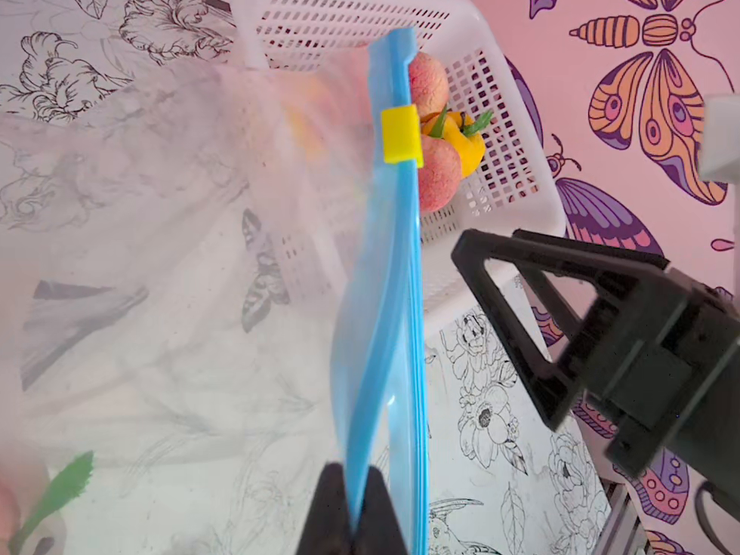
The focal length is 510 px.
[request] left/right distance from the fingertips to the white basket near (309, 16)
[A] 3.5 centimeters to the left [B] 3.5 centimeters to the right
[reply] [A] 3.5 centimeters to the left
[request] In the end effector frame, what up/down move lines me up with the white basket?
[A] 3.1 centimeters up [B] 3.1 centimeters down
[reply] [A] 3.1 centimeters up
